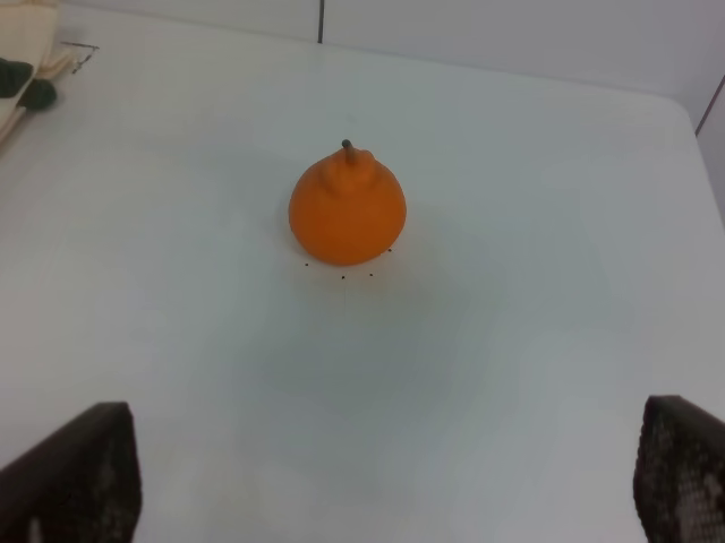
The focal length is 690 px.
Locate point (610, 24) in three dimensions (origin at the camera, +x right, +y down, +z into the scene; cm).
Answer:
(21.6, -21.9, 61.4)

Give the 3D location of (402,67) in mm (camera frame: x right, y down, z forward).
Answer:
(36, -196, 660)

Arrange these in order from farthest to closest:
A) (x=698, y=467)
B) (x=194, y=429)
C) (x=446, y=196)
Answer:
(x=446, y=196), (x=194, y=429), (x=698, y=467)

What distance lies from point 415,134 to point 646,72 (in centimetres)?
23.1

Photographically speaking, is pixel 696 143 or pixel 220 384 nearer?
pixel 220 384

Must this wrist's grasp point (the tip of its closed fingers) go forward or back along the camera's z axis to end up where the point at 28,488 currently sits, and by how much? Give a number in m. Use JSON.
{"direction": "back", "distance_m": 0.032}

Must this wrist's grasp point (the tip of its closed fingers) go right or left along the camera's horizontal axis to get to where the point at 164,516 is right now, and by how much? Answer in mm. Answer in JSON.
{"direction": "left", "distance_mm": 105}

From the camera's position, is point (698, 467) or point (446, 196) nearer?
point (698, 467)

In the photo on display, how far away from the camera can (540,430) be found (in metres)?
0.409

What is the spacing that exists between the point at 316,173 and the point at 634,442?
0.262 m

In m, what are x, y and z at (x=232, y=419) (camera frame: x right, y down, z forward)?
(-0.076, 0.085, 0.399)

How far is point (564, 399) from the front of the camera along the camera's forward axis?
1.395 ft

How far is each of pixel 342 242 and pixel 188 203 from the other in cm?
13.1

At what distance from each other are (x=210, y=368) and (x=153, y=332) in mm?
46

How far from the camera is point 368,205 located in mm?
465

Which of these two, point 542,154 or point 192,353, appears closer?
point 192,353

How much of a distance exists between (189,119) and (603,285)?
356mm

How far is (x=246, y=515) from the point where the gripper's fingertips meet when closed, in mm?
265

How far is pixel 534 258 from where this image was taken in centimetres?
50.7

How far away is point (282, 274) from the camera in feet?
1.571

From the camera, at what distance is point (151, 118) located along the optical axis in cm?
57.9

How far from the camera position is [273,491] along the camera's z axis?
14.57 inches

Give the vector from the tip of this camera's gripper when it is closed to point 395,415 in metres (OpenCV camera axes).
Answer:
(0.016, 0.055, 0.289)

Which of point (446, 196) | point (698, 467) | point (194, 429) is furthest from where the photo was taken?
point (446, 196)

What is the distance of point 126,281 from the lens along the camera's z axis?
0.463m

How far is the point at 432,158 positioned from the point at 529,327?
18.0 cm

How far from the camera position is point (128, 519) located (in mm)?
115
